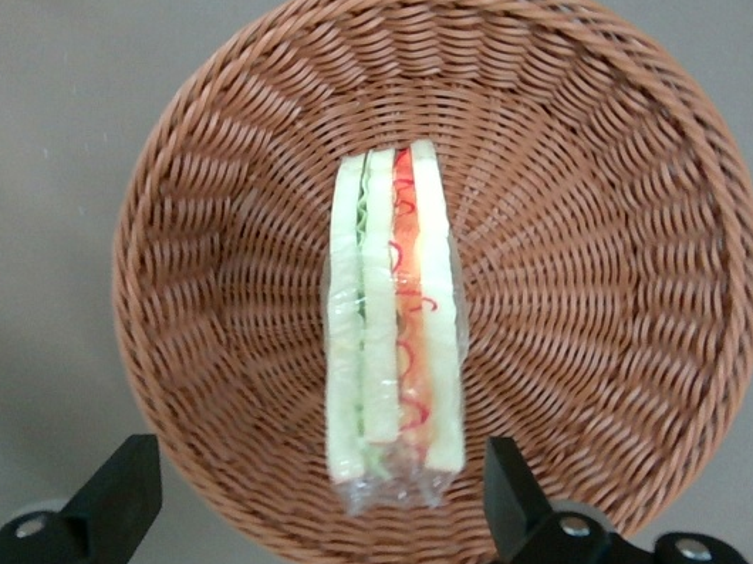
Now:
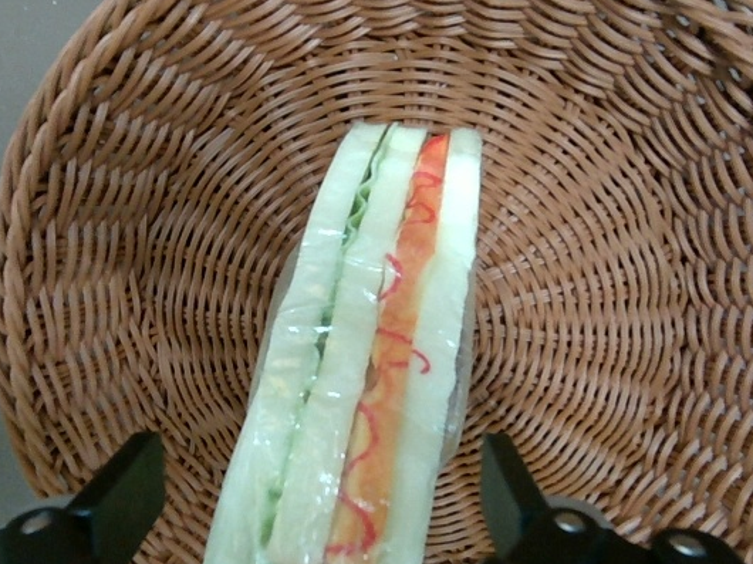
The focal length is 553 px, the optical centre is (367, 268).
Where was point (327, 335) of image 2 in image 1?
[364, 303]
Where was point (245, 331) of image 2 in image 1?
[306, 332]
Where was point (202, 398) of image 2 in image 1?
[289, 391]
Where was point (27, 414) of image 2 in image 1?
[174, 430]
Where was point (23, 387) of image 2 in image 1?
[166, 411]
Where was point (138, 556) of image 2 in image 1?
[277, 515]
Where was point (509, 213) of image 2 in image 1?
[473, 189]
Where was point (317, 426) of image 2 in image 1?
[373, 358]
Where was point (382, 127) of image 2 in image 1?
[362, 156]
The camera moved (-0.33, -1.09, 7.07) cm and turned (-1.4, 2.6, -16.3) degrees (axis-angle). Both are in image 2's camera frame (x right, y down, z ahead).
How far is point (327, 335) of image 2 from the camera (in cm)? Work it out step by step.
Match in image 1: (364, 303)
Lens distortion: small
Without the rotation = (364, 303) rotated by (1.4, -2.6, 16.3) degrees = (331, 284)
Disparity in y = 284 − 335 = -51 px
Pixels from centre = 284 − 268 = 16 px
Depth = (focal length × move down − pixels from centre × move ahead) / disparity = (553 × (-1.09) − 16 × 7.07) / (-51) = (-602.77 − 113.12) / (-51) = -715.89 / (-51) = 14.0 cm
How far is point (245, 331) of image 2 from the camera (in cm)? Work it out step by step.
Match in image 1: (306, 332)
Lens distortion: small
Without the rotation = (306, 332) rotated by (1.4, -2.6, 16.3) degrees = (267, 296)
Disparity in y = 296 − 331 = -35 px
Pixels from centre = 296 − 268 = 28 px
Depth = (focal length × move down − pixels from centre × move ahead) / disparity = (553 × (-1.09) − 28 × 7.07) / (-35) = (-602.77 − 197.96) / (-35) = -800.73 / (-35) = 22.9 cm
